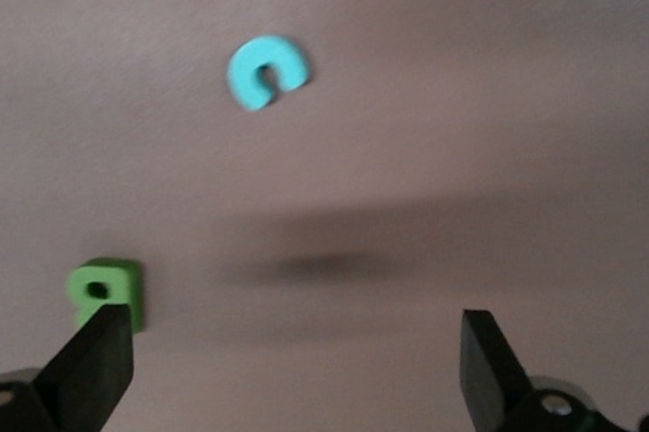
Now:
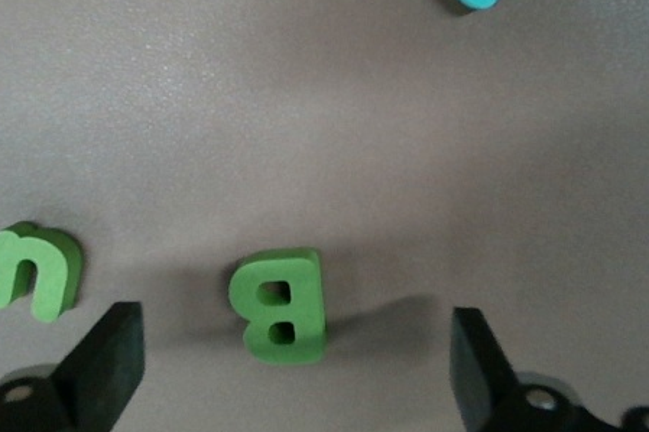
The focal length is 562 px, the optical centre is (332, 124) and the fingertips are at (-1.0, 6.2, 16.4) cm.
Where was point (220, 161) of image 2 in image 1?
[74, 189]
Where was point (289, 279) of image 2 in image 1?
[110, 281]
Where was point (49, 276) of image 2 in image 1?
out of view
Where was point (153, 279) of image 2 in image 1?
[21, 266]
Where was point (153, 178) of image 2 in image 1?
[26, 195]
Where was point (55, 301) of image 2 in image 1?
out of view
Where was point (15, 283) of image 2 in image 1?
out of view
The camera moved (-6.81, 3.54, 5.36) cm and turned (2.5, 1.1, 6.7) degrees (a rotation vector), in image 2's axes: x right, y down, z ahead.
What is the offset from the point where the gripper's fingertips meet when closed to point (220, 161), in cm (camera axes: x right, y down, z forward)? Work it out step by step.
Match in image 1: (74, 189)
Lens distortion: small
Corrected for the turn = (74, 189) rotated by (-2.5, -1.1, -6.7) degrees = (70, 246)
Shift in x = 70 − 220 = -150 px
Pixels from centre = 70 − 332 = -262 px
Depth = (focal length × move right − pixels from centre × move ahead) / shift = (562 × (-6.81) − (-262) × 5.36) / (-150) = (-3827.22 − (-1404.32)) / (-150) = -2422.9 / (-150) = 16.2 cm
Right of the camera = (x − centre x) × depth / focal length = (220 − 332) × 16.2 / 562 = -3.2 cm
Down from the camera = (y − centre y) × depth / focal length = (161 − 124) × 16.2 / 562 = 1.1 cm
Offset = (right, down, depth) − fingertips = (-3.2, 1.1, 16.2) − (-1.0, 6.2, 16.4) = (-2.2, -5.1, -0.2) cm
Would closing now pinch that exact spot? no
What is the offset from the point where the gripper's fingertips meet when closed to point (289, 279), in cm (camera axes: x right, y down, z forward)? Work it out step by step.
Match in image 1: (110, 281)
Lens distortion: small
Corrected for the turn = (110, 281) rotated by (-2.5, -1.1, -6.7) degrees = (116, 335)
Shift in x = 116 − 289 = -173 px
Pixels from centre = 116 − 332 = -216 px
Depth = (focal length × move right − pixels from centre × move ahead) / shift = (562 × (-6.81) − (-216) × 5.36) / (-173) = (-3827.22 − (-1157.76)) / (-173) = -2669.46 / (-173) = 15.4 cm
Right of the camera = (x − centre x) × depth / focal length = (289 − 332) × 15.4 / 562 = -1.2 cm
Down from the camera = (y − centre y) × depth / focal length = (279 − 124) × 15.4 / 562 = 4.2 cm
Offset = (right, down, depth) − fingertips = (-1.2, 4.2, 15.4) − (-1.0, 6.2, 16.4) = (-0.2, -2.0, -1.0) cm
Would closing now pinch that exact spot? no
